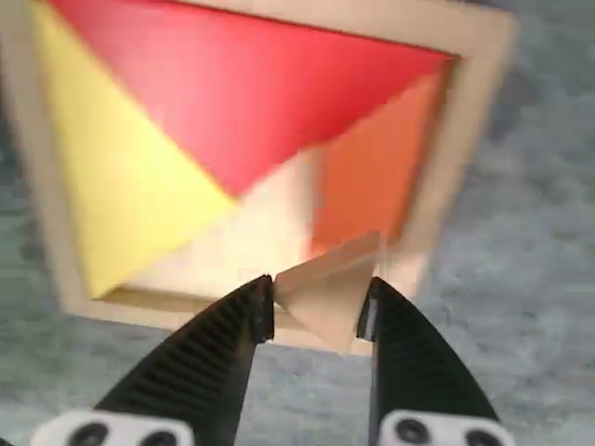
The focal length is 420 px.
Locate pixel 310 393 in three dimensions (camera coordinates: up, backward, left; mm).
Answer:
(-78, -193, -2)

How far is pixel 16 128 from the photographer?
11.7 centimetres

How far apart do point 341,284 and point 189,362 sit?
4.3 cm

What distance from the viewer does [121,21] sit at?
10.1 centimetres

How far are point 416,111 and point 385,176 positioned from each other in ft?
0.066

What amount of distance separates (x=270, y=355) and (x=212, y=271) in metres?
0.051

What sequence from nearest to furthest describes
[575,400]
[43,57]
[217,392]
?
[217,392] < [43,57] < [575,400]

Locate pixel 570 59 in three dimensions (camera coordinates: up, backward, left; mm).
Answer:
(43, -111, -70)

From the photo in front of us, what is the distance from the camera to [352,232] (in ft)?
0.438

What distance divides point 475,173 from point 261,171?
0.065 meters

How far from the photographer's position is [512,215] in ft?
0.452

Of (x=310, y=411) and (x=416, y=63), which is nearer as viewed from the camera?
(x=416, y=63)

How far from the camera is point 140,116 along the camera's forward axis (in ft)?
0.376

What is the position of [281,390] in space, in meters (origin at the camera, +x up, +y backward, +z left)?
(-0.076, -0.192, 0.012)

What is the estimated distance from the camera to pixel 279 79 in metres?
0.107

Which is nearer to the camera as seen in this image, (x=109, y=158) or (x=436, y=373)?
(x=436, y=373)

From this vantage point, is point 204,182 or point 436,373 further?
point 204,182

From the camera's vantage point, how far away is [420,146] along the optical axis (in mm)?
117

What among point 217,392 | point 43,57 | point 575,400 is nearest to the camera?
point 217,392

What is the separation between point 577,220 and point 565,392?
96 millimetres

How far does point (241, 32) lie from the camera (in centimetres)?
10.2

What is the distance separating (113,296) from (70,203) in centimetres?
4.2

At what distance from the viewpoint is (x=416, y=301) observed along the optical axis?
0.525ft
